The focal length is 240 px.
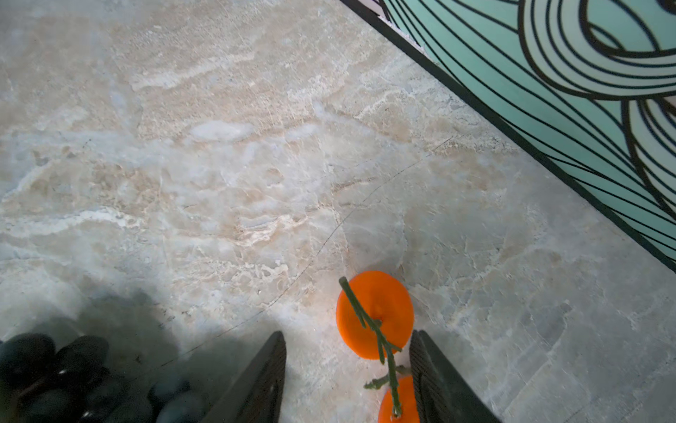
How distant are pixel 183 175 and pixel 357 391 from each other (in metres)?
0.17

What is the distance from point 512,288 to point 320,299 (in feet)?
0.43

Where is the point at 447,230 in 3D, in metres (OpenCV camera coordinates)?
(0.071, 0.014, 0.165)

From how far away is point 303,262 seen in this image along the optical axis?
0.15 metres

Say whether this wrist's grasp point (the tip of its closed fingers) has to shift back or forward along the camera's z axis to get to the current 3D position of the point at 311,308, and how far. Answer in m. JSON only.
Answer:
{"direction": "forward", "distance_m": 0.053}

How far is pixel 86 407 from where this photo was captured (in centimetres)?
10.6

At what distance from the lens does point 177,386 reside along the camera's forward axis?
0.406 ft

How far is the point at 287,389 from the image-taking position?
140 millimetres

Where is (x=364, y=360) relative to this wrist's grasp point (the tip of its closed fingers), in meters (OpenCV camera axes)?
(0.012, 0.036, 0.052)

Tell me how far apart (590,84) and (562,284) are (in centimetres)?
12.8

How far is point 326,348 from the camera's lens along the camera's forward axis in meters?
0.15

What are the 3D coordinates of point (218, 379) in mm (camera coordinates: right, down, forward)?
(-73, 92, 137)

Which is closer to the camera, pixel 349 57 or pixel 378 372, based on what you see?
pixel 378 372

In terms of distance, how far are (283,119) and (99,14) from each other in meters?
0.14

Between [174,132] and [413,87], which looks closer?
[174,132]

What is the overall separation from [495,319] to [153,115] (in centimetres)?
25.9

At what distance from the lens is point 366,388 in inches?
5.69

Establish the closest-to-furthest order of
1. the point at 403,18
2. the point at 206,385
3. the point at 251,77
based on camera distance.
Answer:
the point at 206,385, the point at 251,77, the point at 403,18

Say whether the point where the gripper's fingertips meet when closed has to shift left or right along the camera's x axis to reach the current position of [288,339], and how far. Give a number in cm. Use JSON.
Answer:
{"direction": "left", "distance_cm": 3.4}

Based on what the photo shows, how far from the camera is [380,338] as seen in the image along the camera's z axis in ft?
0.38

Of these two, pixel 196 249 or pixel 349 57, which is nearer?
pixel 196 249

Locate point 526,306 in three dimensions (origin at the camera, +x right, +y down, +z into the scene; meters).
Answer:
(0.126, 0.063, 0.163)

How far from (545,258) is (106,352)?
0.894 ft

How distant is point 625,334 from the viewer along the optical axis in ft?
0.55

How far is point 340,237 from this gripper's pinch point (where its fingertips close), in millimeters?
69

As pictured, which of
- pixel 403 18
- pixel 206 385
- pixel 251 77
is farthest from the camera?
pixel 403 18

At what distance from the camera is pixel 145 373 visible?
0.13m
